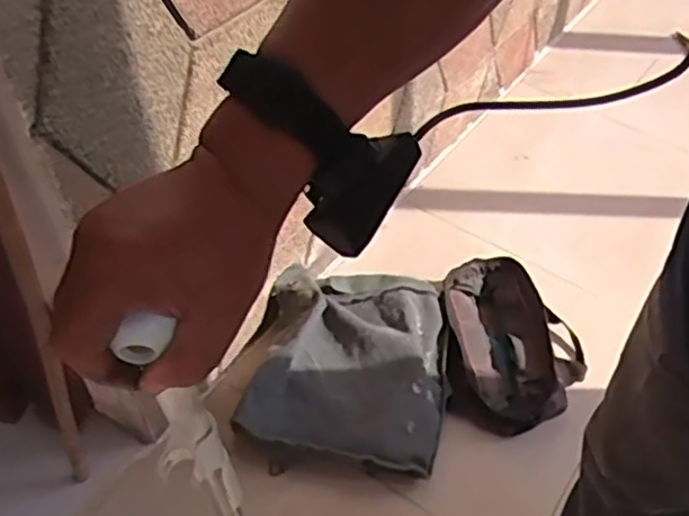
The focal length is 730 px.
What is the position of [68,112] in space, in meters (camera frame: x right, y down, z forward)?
(-0.285, -0.150, 0.795)

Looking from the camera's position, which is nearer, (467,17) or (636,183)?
(467,17)

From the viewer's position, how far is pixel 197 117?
3.188 feet

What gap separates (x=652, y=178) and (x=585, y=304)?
0.33m

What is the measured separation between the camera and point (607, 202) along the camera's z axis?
1.64 m

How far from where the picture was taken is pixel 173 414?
43.6 centimetres

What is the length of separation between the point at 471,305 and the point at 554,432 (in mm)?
283

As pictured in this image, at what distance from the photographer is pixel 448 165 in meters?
1.66

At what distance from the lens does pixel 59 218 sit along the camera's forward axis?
85.0 cm

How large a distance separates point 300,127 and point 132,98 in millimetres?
569

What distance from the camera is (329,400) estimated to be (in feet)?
3.98

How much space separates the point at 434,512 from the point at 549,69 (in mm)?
1248

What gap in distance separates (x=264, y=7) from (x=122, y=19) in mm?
244

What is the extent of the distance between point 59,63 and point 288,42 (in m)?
0.48

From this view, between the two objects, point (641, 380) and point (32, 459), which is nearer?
point (641, 380)

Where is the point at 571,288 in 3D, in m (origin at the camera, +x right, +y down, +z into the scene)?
(0.513, 0.068, 1.613)

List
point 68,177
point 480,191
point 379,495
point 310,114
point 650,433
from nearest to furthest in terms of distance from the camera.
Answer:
point 310,114
point 650,433
point 68,177
point 379,495
point 480,191

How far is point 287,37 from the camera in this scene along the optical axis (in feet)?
1.19

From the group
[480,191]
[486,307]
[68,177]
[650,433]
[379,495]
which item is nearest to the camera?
[650,433]

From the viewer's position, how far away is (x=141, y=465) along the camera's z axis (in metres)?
1.19

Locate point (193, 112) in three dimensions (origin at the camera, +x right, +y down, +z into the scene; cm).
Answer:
(-19.0, -18.3, 95.9)

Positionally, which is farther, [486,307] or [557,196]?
[557,196]

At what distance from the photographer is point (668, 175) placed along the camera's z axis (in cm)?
164.1
